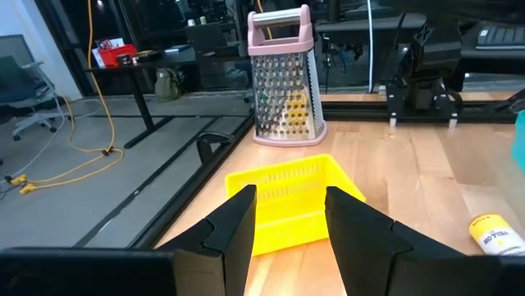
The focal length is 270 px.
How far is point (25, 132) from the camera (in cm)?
329.3
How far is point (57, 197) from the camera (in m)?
1.967
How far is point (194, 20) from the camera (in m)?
3.288
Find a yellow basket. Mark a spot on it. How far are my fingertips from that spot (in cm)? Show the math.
Where the fingertips would meet: at (289, 197), depth: about 11.0 cm
Yellow basket: at (292, 182), depth: about 38.5 cm
Ahead = object depth - fingertip depth = 38.5 - 11.0 = 27.5 cm
Right of the fingertips: about 3.0 cm
Down from the fingertips: about 2.6 cm
Straight-line distance = sqrt(ahead^2 + right^2 + down^2) = sqrt(27.5^2 + 3.0^2 + 2.6^2) = 27.8 cm
